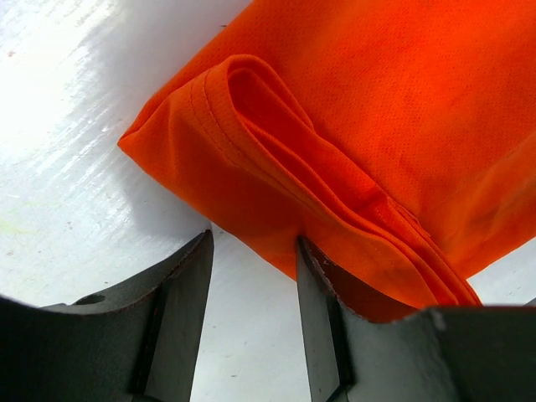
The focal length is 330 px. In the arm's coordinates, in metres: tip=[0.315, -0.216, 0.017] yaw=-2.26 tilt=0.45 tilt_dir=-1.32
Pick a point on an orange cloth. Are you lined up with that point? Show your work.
Orange cloth: pixel (365, 127)
Spot straight below the gripper: (253, 242)
Offset right in the picture ≈ 0.046 m
Offset up in the picture ≈ 0.051 m
Picture right, in the arm's axes = (cos(yaw), sin(yaw)) = (cos(-2.26), sin(-2.26)) = (-0.636, -0.772)
Picture up, in the arm's axes = (-sin(yaw), cos(yaw)) = (0.772, -0.636)
Move = offset right × picture right + offset up × picture up = 0.046 × (-0.636, -0.772) + 0.051 × (0.772, -0.636) = (0.010, -0.068) m
Goal = tip + move = (0.315, -0.216) + (0.010, -0.068) = (0.325, -0.284) m
Length of the move = √(0.010² + (-0.068)²) = 0.069 m
Lined up (within 0.02 m)? 0.069 ≥ 0.02, so no
